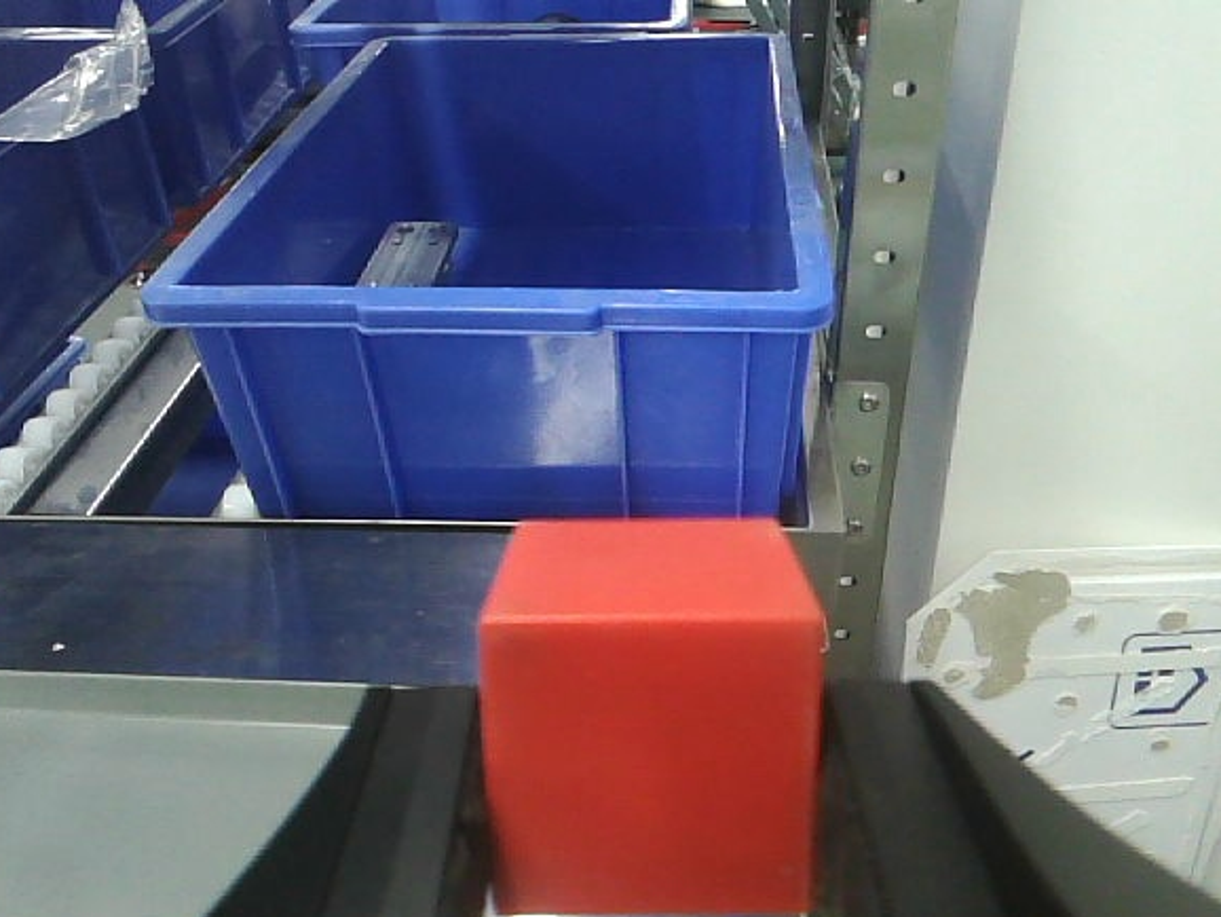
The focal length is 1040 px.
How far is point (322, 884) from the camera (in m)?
0.081
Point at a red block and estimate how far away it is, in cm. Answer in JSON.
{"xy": [651, 649], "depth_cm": 10.4}
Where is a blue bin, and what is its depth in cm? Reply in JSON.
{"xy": [603, 358], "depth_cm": 54.4}
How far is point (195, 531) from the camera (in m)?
0.585
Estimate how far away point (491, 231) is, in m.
0.974
